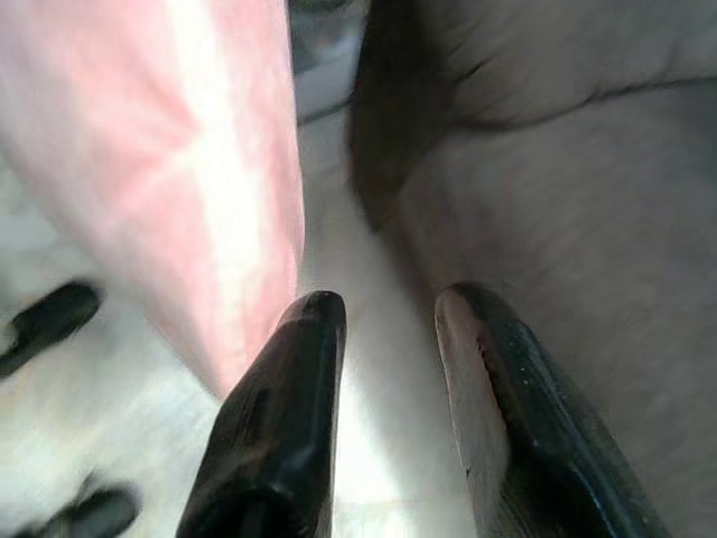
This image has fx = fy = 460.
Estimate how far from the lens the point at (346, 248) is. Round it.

85 cm

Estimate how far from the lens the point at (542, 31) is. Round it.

37 cm

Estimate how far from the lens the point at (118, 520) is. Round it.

59 cm

